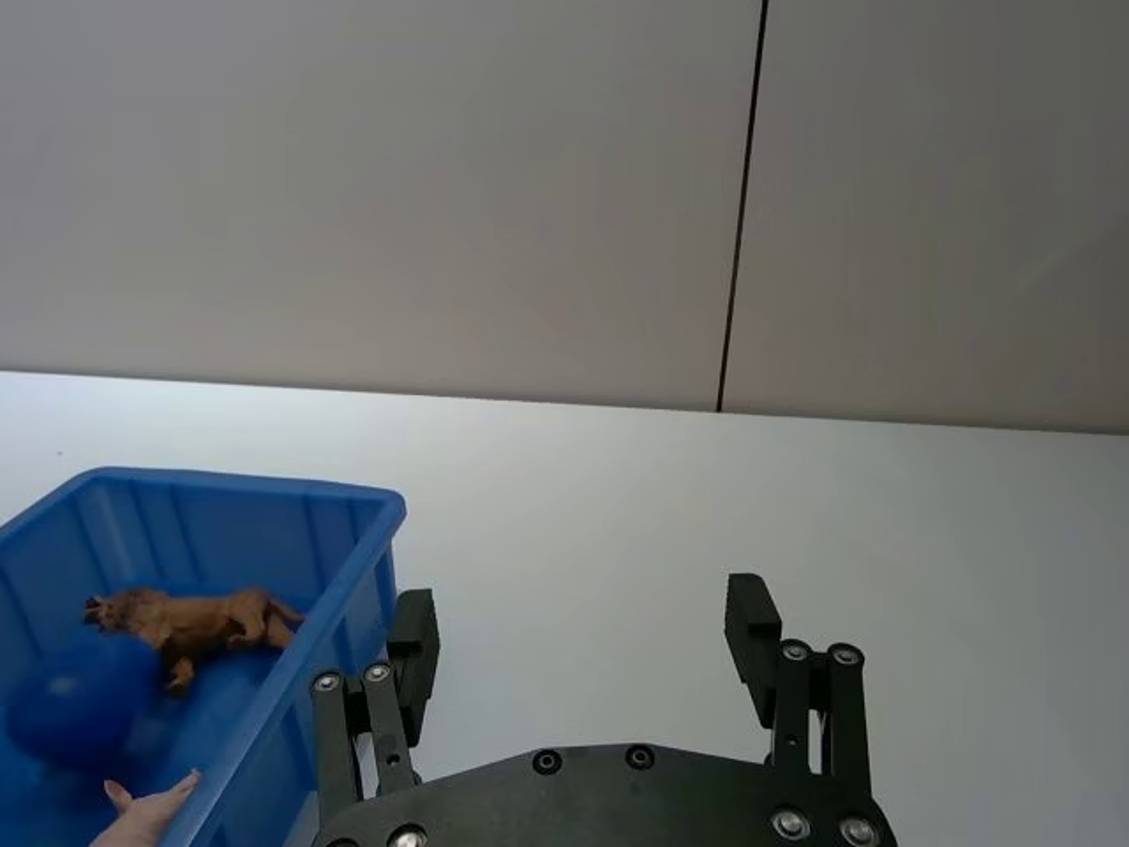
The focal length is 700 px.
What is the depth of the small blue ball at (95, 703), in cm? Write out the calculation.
Actual size ≈ 4.2 cm
Edge pixels: (38, 668), (131, 725)
Size in the image = sqrt((131 - 38)^2 + (725 - 668)^2) = 109 px
Depth = focal length * actual size / size in the image = 700 * 4.2 / 109 = 27.0 cm
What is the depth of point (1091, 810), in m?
0.276
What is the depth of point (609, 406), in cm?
60.8
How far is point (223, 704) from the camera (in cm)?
31.5
